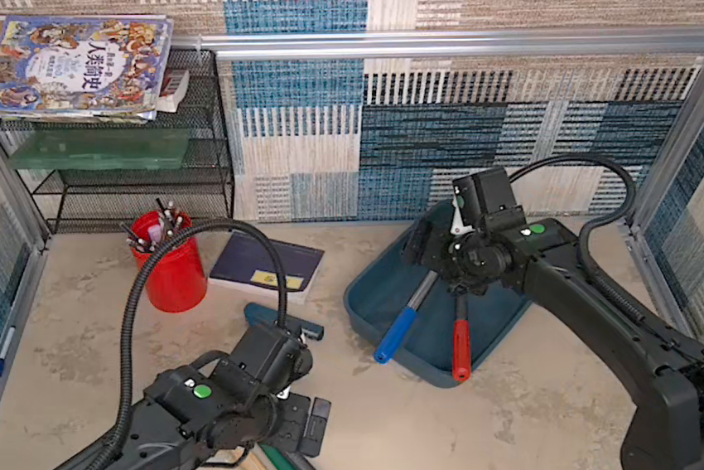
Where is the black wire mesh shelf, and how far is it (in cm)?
(206, 175), 117.0 cm
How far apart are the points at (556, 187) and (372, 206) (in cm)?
36.1
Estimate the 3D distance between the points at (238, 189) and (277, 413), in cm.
61.3
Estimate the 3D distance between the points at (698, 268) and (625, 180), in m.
0.471
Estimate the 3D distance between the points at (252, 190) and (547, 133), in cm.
55.3
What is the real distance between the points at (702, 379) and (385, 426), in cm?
47.4
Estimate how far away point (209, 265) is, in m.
1.156
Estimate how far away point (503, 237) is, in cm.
67.0
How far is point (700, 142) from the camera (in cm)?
108.0
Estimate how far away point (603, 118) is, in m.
1.106
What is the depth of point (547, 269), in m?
0.630
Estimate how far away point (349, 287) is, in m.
1.045
